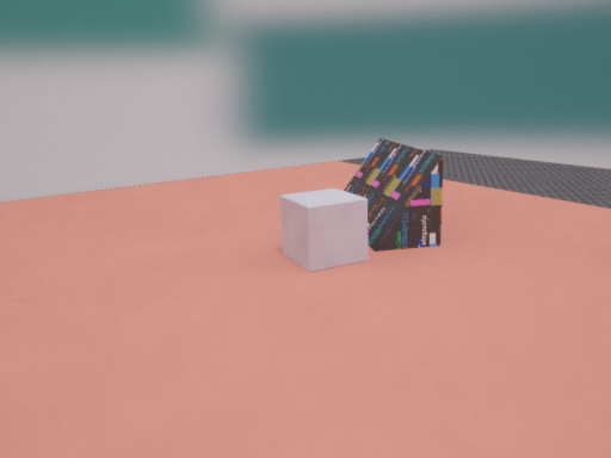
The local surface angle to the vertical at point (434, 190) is 0°.
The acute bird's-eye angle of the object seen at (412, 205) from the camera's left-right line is 80°.
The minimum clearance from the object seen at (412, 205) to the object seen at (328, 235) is 1.5 centimeters.
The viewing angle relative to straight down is 75°.
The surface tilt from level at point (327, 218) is 90°.
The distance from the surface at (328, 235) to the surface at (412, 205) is 7.1 centimeters.
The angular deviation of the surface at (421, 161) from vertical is 37°.
